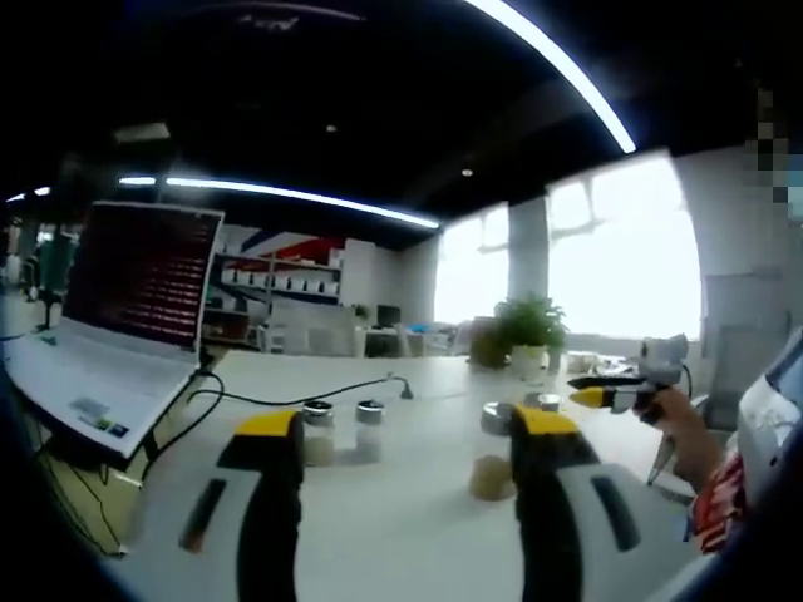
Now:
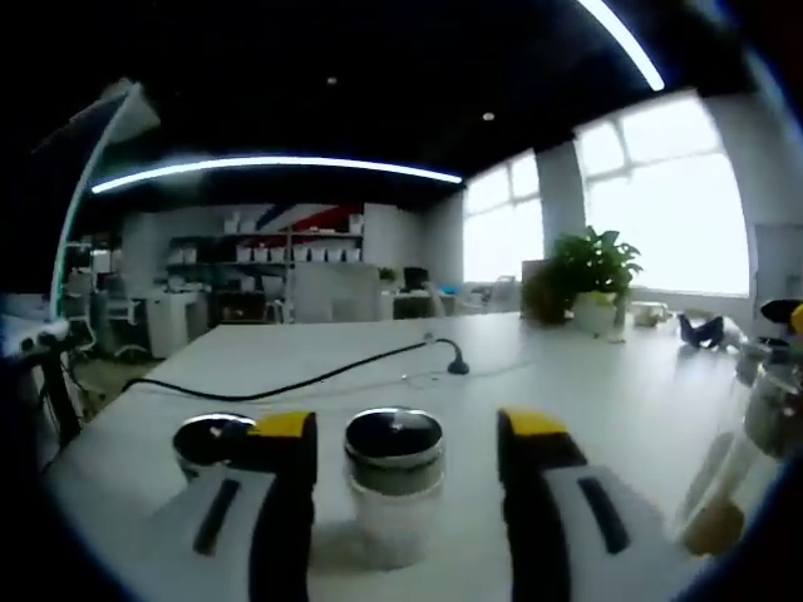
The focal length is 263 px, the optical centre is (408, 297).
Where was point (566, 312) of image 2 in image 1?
[507, 359]
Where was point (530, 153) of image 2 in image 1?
[503, 206]
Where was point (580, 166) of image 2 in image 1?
[548, 221]
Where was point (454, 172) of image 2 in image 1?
[432, 218]
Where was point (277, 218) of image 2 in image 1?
[262, 244]
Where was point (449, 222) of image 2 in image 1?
[424, 264]
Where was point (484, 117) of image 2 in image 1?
[463, 172]
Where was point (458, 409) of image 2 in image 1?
[402, 416]
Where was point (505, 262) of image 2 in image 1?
[471, 307]
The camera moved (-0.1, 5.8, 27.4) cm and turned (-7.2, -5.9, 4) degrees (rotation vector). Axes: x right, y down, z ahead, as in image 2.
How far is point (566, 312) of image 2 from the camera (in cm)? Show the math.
Same point in image 1: (507, 359)
Lens distortion: too large to triangulate
Depth ~ 86.3 cm
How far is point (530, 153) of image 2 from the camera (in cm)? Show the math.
Same point in image 1: (503, 206)
Lens distortion: too large to triangulate
Depth ~ 273.2 cm
